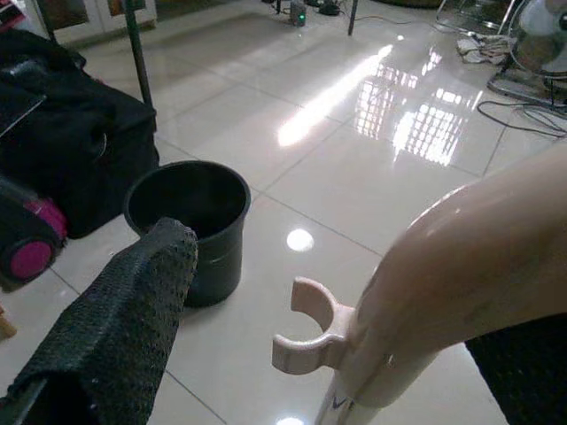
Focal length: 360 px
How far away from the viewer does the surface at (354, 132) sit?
1298mm
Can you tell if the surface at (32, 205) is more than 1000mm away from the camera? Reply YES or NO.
NO
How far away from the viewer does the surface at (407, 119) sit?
1393mm
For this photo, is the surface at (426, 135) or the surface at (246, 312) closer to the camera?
the surface at (246, 312)
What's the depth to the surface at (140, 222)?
716mm
